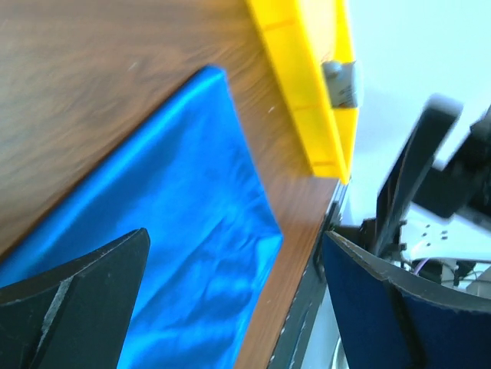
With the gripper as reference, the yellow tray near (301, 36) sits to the right.
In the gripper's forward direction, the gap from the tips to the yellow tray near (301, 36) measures 27.3 centimetres.
